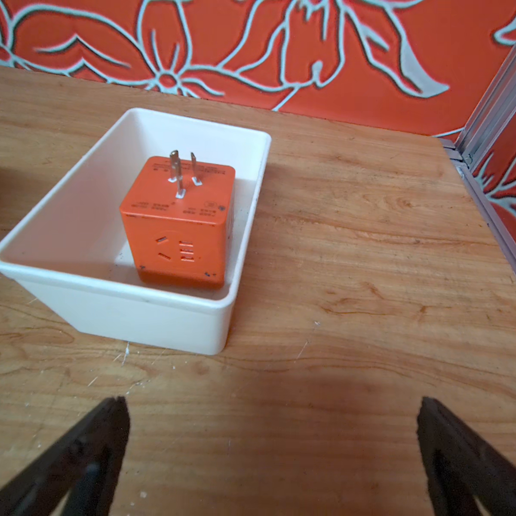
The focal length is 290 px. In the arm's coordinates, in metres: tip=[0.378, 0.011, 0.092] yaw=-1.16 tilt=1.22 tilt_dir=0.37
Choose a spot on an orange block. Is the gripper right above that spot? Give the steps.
Orange block: pixel (178, 231)
Going straight down, the gripper lands at: (259, 464)
Offset right in the image ≈ -0.057 m
Offset up in the image ≈ 0.094 m
Image right, in the arm's axes = (cos(yaw), sin(yaw)) = (cos(-1.16), sin(-1.16)) = (0.399, -0.917)
Image up, in the arm's axes = (-sin(yaw), cos(yaw)) = (0.917, 0.399)
Move = offset right × image right + offset up × image up = -0.057 × (0.399, -0.917) + 0.094 × (0.917, 0.399) = (0.063, 0.090) m
New position = tip + move = (0.378, 0.011) + (0.063, 0.090) = (0.441, 0.101) m
Distance to move = √(0.063² + 0.090²) = 0.110 m
Lined up (within 0.02 m)? 0.110 ≥ 0.02, so no
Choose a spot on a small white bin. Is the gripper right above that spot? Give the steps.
Small white bin: pixel (66, 253)
Going straight down, the gripper lands at: (259, 464)
Offset right in the image ≈ -0.118 m
Offset up in the image ≈ 0.082 m
Image right, in the arm's axes = (cos(yaw), sin(yaw)) = (cos(-1.16), sin(-1.16)) = (0.399, -0.917)
Image up, in the arm's axes = (-sin(yaw), cos(yaw)) = (0.917, 0.399)
Move = offset right × image right + offset up × image up = -0.118 × (0.399, -0.917) + 0.082 × (0.917, 0.399) = (0.028, 0.141) m
New position = tip + move = (0.378, 0.011) + (0.028, 0.141) = (0.406, 0.152) m
Distance to move = √(0.028² + 0.141²) = 0.144 m
Lined up (within 0.02 m)? 0.144 ≥ 0.02, so no
